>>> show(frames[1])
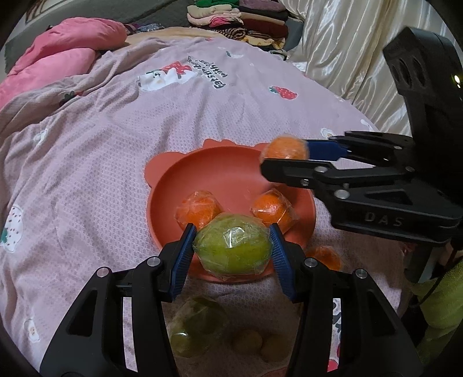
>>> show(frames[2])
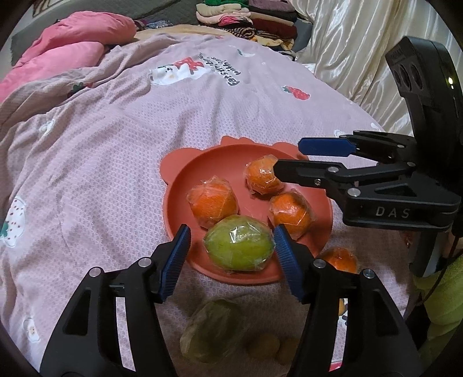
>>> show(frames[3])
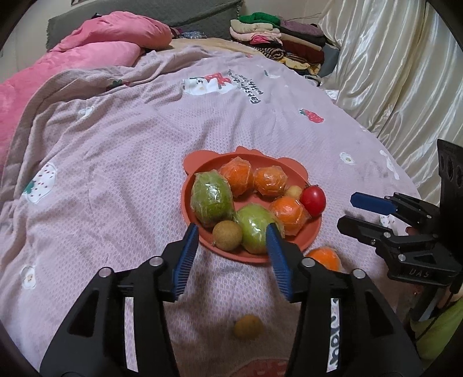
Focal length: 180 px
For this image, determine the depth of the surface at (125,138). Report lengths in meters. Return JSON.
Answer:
{"answer_m": 0.205}
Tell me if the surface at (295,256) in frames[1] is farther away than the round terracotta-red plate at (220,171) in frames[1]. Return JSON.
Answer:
{"answer": false}
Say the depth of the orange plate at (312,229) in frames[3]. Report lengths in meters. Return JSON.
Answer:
{"answer_m": 0.176}
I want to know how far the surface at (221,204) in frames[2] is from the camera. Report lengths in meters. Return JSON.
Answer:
{"answer_m": 0.133}
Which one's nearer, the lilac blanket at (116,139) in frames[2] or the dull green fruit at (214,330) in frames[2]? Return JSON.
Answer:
{"answer": "dull green fruit"}
